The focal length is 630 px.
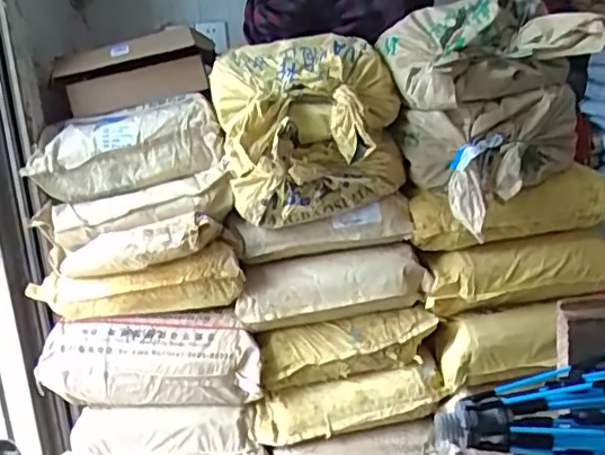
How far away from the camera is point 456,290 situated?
1.30 metres

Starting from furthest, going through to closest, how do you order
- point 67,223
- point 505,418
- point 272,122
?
point 67,223 > point 272,122 > point 505,418

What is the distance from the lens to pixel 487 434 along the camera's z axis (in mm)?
316

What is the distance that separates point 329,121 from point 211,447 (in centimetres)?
73.4

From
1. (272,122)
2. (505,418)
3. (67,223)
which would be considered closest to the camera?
(505,418)

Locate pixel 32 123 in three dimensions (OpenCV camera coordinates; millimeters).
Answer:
(-546, -210, 1260)

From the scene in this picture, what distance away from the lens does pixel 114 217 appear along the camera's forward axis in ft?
4.20

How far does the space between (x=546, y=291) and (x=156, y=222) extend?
0.81m

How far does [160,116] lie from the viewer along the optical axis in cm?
128.4

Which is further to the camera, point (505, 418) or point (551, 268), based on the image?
point (551, 268)

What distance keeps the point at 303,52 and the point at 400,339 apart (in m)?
0.62

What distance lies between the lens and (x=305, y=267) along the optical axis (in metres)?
1.33

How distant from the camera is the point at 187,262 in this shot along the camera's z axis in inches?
49.63

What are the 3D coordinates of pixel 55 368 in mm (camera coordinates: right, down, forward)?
(-515, 295, 1306)

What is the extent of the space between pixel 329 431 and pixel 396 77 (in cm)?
75.4

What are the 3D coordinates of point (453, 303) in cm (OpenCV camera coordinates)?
(31.5, 15.9, 131.9)

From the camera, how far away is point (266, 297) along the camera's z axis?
1.29m

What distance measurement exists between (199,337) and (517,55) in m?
0.85

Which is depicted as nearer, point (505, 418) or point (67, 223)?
point (505, 418)

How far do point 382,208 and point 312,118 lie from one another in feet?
0.77

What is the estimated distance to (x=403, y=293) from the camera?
1.29m

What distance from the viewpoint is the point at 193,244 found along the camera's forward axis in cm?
125.3

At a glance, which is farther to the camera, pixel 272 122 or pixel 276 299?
pixel 276 299
